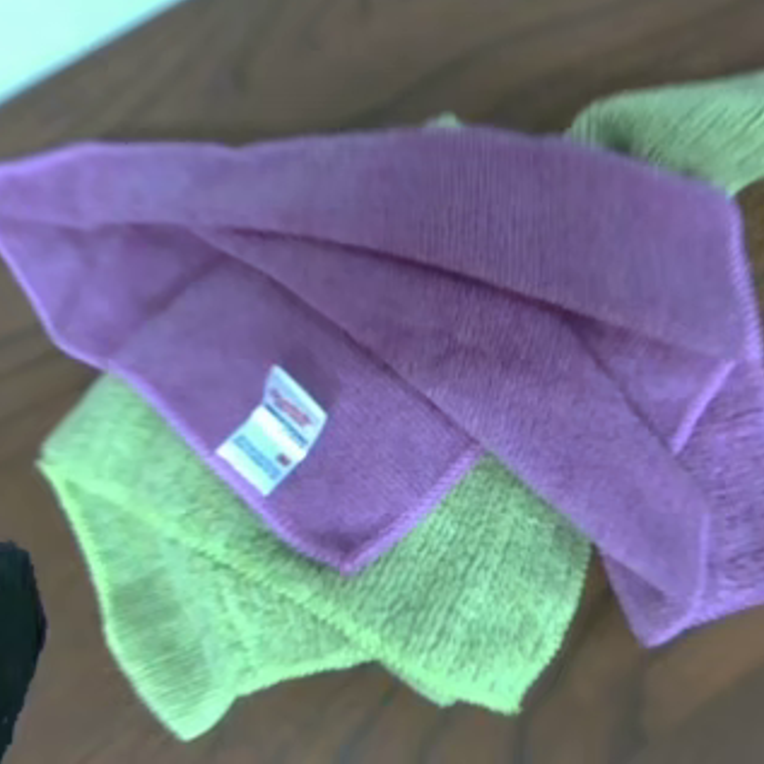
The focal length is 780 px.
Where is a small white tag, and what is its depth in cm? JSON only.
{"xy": [268, 442], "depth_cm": 22.7}
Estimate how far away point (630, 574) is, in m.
0.23
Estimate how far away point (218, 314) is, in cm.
24.6
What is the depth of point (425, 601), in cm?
21.9
